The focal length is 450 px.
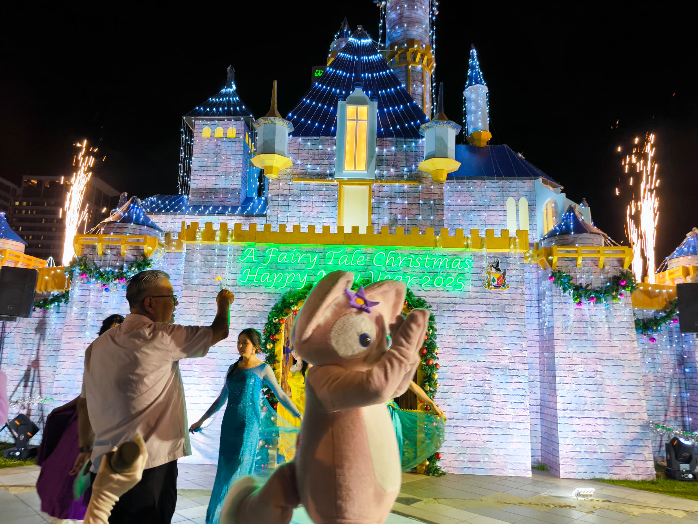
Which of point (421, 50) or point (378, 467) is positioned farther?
point (421, 50)

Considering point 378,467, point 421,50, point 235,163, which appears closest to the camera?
point 378,467

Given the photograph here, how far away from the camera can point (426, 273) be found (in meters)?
8.79

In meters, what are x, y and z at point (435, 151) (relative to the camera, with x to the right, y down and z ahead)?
(1.97, -2.53, 10.21)

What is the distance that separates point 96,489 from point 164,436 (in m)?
0.94

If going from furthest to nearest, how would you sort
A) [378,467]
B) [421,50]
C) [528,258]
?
1. [421,50]
2. [528,258]
3. [378,467]

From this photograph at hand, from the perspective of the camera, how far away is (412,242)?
8.78 meters

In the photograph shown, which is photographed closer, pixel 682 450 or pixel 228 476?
pixel 228 476

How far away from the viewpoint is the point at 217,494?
4112 mm

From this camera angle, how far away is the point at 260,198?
17.5 meters

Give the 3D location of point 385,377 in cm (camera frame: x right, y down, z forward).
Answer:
(16, 52, 202)

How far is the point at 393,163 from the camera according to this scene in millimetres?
10800

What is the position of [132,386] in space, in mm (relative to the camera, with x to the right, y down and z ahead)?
(-1161, 665, 2403)

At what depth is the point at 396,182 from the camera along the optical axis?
1063 centimetres

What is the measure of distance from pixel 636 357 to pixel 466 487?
13.9 ft

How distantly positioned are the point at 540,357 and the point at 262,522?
8.29 m

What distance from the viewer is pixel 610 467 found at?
26.5ft

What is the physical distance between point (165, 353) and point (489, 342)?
23.4 feet

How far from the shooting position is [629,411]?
826cm

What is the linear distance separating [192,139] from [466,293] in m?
13.6

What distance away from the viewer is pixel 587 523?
5624mm

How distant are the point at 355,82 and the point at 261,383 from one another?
32.9 ft

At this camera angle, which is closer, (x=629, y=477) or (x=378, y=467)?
(x=378, y=467)
